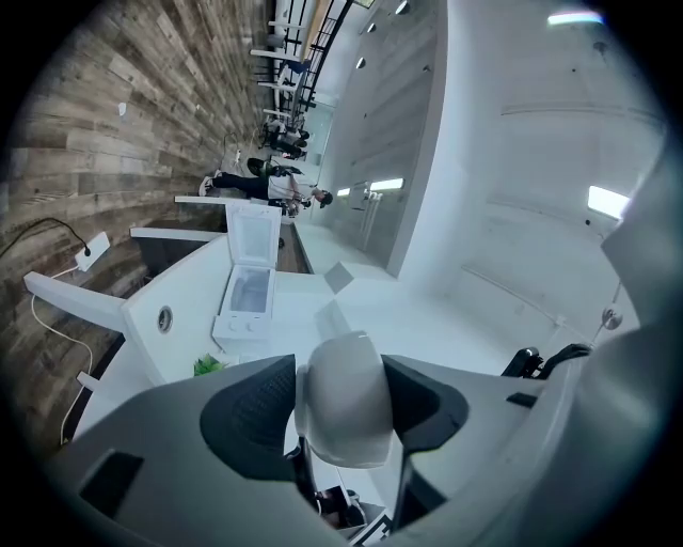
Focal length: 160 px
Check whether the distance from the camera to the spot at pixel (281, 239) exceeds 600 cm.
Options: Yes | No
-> No
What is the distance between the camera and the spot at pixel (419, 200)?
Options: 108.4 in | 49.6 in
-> 49.6 in
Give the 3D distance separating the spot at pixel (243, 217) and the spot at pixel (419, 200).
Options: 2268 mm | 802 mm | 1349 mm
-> 1349 mm
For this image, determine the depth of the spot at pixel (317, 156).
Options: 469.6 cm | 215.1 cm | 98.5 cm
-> 469.6 cm
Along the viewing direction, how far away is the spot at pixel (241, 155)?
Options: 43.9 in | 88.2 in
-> 88.2 in
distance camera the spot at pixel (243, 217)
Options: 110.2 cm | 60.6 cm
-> 60.6 cm
